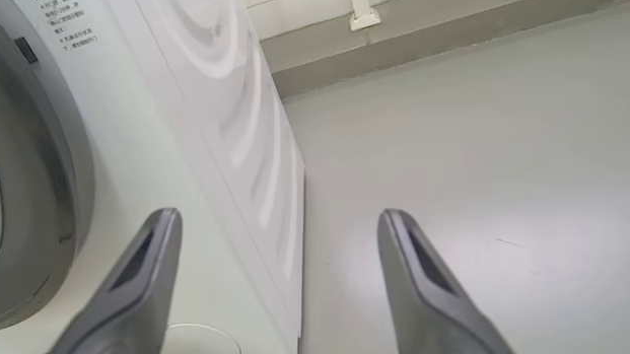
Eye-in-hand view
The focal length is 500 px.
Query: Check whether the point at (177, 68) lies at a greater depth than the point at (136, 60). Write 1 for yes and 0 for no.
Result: 1
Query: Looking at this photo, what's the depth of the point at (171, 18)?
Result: 44.5 cm
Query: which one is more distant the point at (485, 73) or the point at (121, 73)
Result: the point at (485, 73)
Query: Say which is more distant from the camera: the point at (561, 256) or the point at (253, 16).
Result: the point at (253, 16)
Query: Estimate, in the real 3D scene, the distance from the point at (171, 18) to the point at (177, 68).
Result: 5.1 cm
